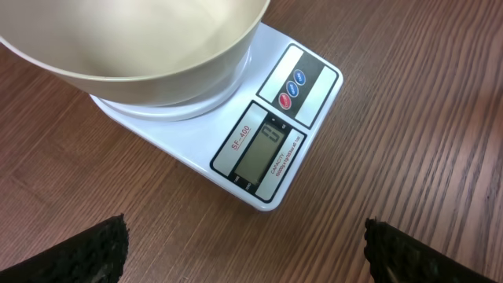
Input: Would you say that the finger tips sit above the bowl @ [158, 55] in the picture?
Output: No
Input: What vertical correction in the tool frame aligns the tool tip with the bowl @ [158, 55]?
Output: Up 4.5 centimetres
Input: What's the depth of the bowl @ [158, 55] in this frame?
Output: 20.4 centimetres
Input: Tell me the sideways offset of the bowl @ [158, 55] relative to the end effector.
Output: Left 7.5 centimetres
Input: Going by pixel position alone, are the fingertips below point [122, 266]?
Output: No
